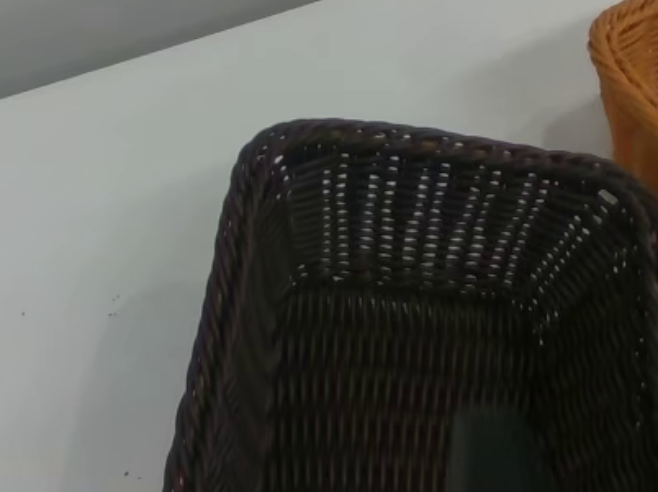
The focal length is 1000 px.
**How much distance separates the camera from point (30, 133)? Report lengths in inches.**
The depth is 24.3 inches.

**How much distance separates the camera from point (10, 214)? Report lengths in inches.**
The depth is 22.8 inches.

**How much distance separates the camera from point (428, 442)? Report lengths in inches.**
The depth is 19.0 inches.

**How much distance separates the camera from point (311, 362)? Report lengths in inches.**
The depth is 20.3 inches.

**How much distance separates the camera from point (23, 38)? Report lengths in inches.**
The depth is 28.0 inches.

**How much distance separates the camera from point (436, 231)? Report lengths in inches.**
The depth is 20.6 inches.

